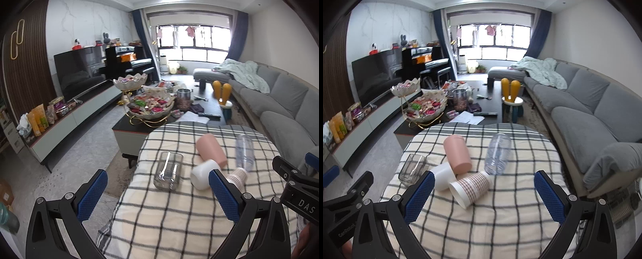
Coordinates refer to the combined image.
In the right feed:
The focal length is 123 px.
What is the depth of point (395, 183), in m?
0.30
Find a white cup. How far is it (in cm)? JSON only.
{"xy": [442, 177], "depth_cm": 27.7}
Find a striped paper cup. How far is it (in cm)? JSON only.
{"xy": [470, 187], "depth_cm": 25.4}
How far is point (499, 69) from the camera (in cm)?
227.7
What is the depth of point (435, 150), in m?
0.42
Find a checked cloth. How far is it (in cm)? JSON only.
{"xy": [502, 219], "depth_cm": 24.3}
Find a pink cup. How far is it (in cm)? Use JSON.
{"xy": [457, 153], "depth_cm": 33.2}
